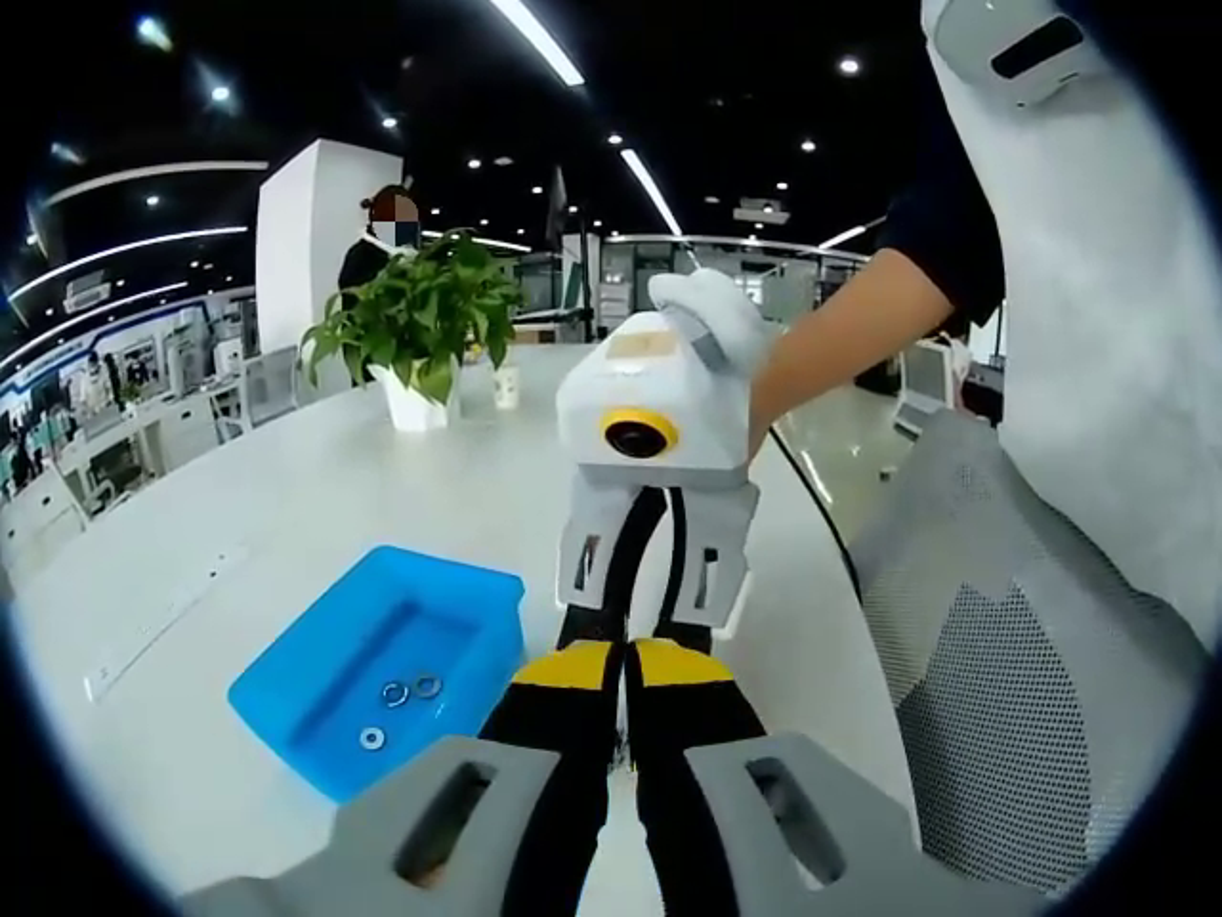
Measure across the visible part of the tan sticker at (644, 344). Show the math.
Physical span: about 2.5 cm
Edges: (609, 348), (677, 342)
Apparent span = sqrt((677 - 609)^2 + (348 - 342)^2) = 68 px
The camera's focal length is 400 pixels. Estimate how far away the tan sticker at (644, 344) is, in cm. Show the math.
Distance from the camera = focal length * physical span / apparent span = 400 * 2.5 / 68 = 14.7 cm
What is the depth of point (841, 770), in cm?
4.4
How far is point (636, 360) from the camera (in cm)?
13.4
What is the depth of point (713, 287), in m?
0.139
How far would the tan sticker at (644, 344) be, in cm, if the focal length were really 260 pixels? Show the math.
Distance from the camera = focal length * physical span / apparent span = 260 * 2.5 / 68 = 9.6 cm
